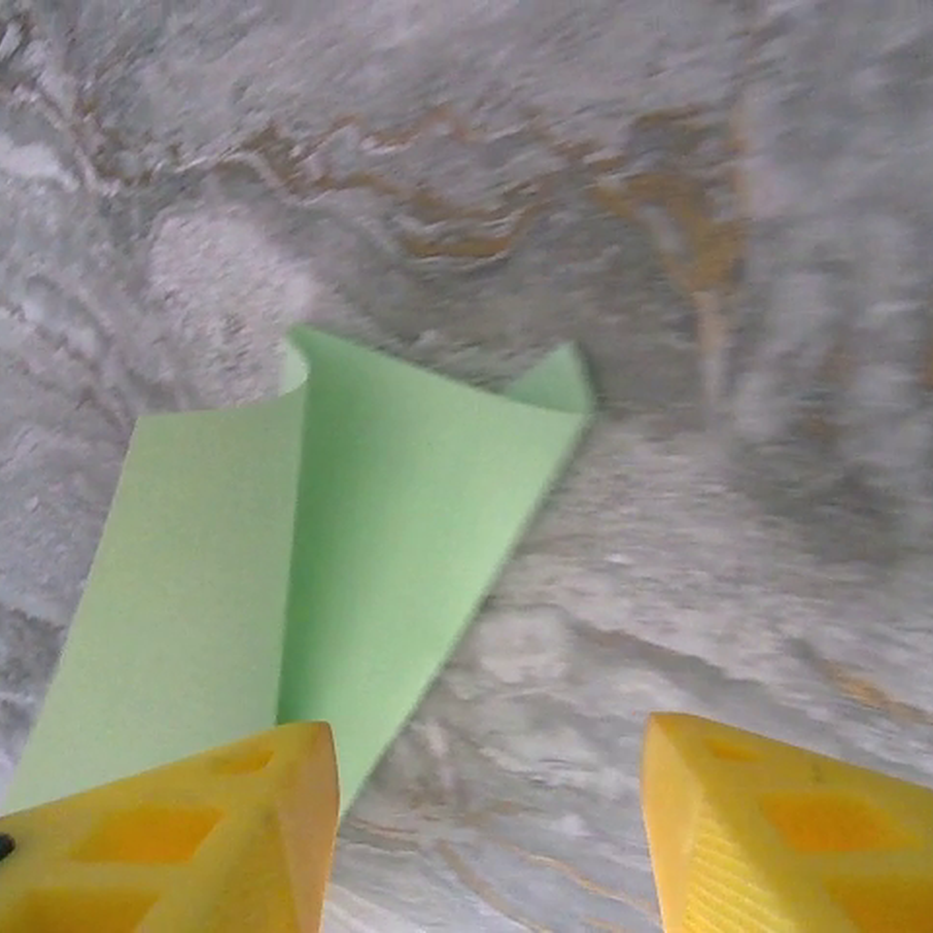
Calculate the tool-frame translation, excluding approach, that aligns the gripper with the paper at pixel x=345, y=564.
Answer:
left by 1in, down by 1in
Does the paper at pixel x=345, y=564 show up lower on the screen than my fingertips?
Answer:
no
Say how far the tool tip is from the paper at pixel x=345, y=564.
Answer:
4in
